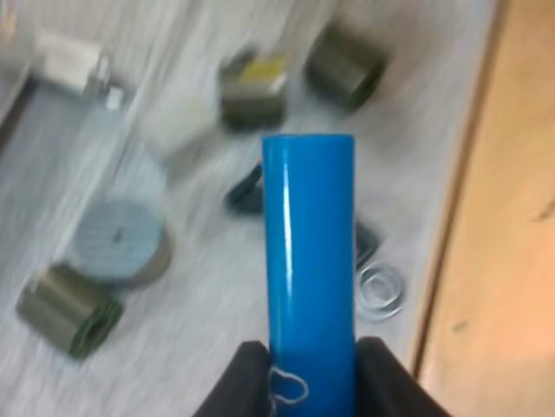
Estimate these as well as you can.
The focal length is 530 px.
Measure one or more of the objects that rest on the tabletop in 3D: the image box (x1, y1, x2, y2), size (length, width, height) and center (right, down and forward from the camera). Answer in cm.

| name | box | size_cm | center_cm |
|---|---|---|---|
| dark green roll | [16, 266, 123, 359] | [4.3, 3.5, 3.5] | [-11.2, 5.6, 29.4] |
| gray round disc | [75, 199, 171, 284] | [4.9, 4.6, 2.8] | [-8.7, 2.2, 30.8] |
| white block | [140, 95, 226, 182] | [4.2, 3.5, 3.6] | [-5.5, -4.3, 32.4] |
| dark green roll | [305, 21, 388, 109] | [4.3, 3.6, 3.5] | [4.1, -8.4, 33.3] |
| white block | [34, 30, 102, 94] | [6.3, 4.5, 2.3] | [-14.3, -9.9, 35.7] |

